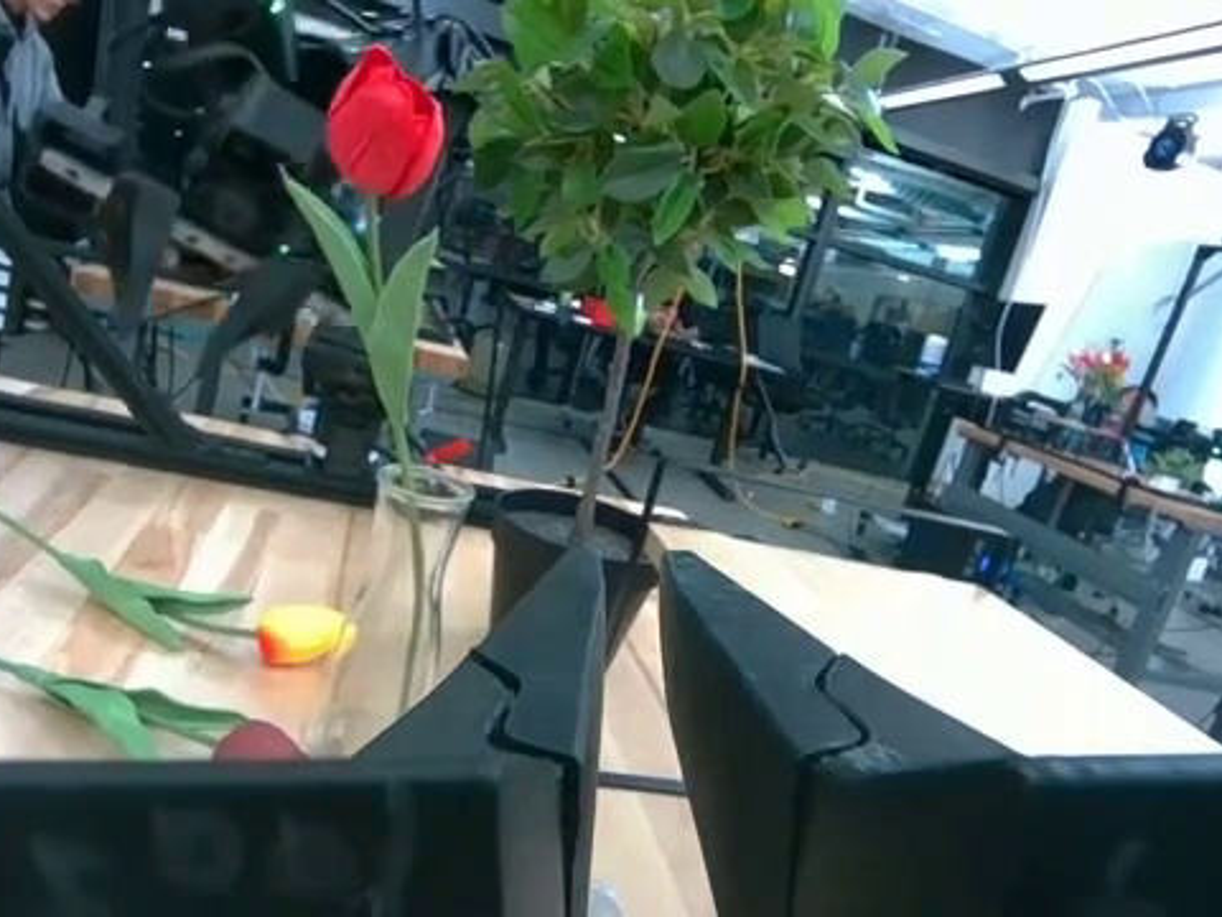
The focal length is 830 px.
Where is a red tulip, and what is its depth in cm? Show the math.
Pixel: (385, 118)
Endpoints: (340, 171), (425, 86)
Size in the image = √((425 - 340)² + (171 - 86)²) = 120 px
Real size ≈ 4.1 cm
Distance from the camera = focal length · real size / size in the image = 830 · 4.1 / 120 = 28.4 cm
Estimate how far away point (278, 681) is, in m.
0.454
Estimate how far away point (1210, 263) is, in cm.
351.4
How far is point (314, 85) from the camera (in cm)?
42.1
